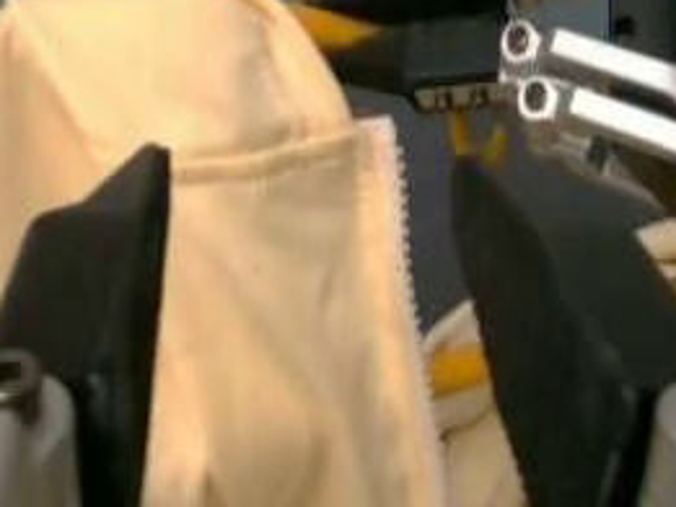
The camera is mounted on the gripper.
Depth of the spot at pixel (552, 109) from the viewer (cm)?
Approx. 21.9 centimetres.
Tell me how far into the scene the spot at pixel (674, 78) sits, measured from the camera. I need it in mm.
Approx. 210 millimetres.
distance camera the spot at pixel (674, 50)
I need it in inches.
Approx. 8.5 inches.
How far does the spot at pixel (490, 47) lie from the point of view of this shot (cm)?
Approx. 23.7 centimetres.
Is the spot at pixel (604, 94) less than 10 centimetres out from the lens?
No.
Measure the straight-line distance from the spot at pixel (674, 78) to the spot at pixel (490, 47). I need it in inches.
Approx. 1.9 inches.
